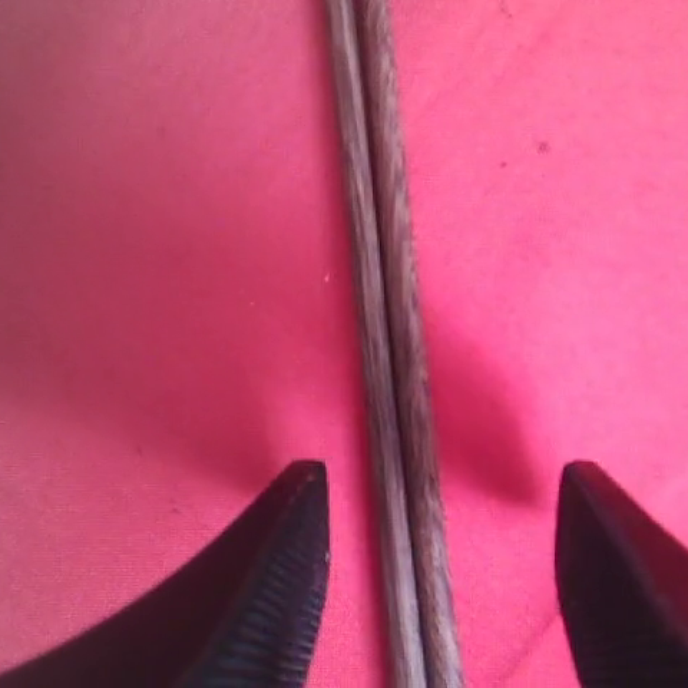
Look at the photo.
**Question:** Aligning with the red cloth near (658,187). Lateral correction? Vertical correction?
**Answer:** 4.1 cm right / 4.8 cm up.

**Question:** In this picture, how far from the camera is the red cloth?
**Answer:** 13.1 cm.

